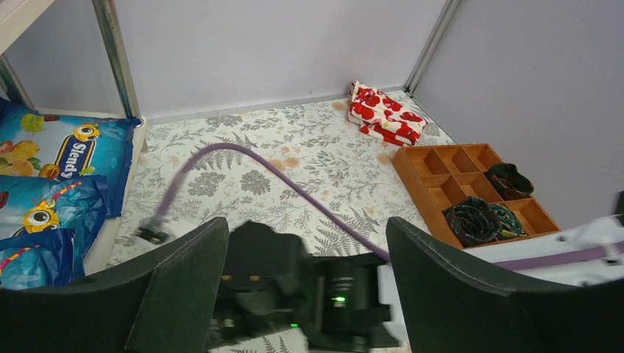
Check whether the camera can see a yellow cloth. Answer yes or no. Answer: No
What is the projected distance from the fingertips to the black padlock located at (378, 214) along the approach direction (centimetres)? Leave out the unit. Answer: Not visible
